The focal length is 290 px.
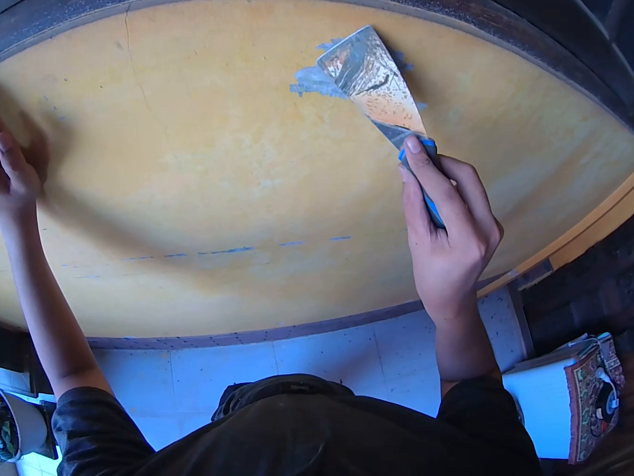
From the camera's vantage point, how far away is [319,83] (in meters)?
0.199

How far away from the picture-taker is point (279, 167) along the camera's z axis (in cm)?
28.2

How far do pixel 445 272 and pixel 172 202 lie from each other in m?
0.280

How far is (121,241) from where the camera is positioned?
0.339 m

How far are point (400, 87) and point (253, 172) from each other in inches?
6.51

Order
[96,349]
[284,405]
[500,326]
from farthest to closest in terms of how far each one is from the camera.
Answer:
1. [500,326]
2. [96,349]
3. [284,405]

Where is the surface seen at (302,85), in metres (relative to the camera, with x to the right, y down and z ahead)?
(-0.009, -0.115, 0.197)

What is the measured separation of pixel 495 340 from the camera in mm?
1602

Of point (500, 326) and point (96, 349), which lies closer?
point (96, 349)

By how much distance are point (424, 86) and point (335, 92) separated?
81mm

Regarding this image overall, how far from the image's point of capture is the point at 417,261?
23.4 cm

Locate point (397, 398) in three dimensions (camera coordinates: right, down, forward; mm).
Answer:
(497, 964, 1499)

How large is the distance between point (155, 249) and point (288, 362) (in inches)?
50.46

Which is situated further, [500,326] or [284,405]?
[500,326]

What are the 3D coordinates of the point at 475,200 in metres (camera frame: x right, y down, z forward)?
(0.118, -0.026, 0.191)

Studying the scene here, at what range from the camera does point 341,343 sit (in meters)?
1.560

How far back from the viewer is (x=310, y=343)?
1524 mm

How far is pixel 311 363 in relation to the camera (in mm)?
1497

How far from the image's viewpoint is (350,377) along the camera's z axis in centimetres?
148.5

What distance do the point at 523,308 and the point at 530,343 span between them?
0.280 m

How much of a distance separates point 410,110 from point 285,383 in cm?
45.7

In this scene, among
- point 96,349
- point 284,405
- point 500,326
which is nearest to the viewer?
point 284,405
